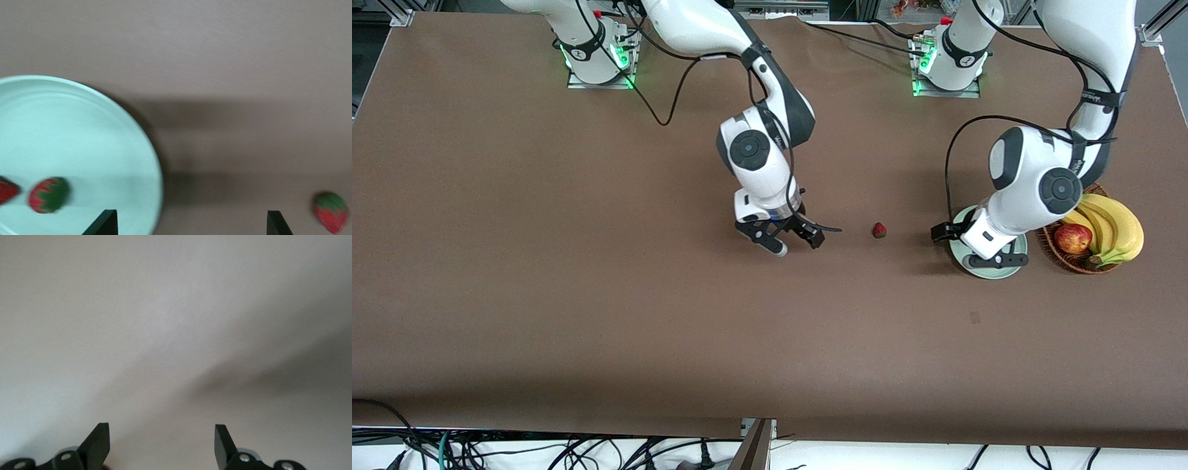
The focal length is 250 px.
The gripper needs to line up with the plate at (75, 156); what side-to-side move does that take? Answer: 4.6 inches to the left
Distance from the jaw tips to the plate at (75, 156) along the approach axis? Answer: Roughly 3.1 inches
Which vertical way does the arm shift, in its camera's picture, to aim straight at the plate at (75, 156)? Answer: Up
